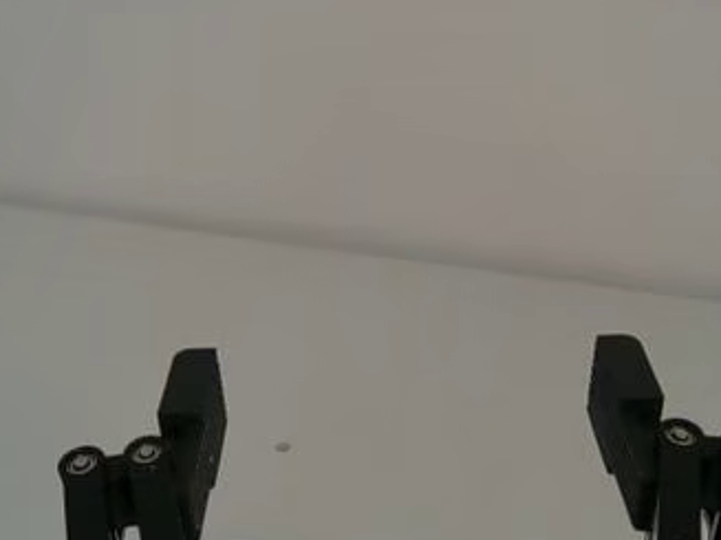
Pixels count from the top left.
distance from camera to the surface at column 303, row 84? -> approx. 0.451 m
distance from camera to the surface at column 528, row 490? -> approx. 0.339 m
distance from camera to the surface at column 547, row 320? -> approx. 0.431 m
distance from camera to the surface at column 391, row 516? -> approx. 0.327 m
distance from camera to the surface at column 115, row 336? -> approx. 0.414 m
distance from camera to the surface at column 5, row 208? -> approx. 0.518 m
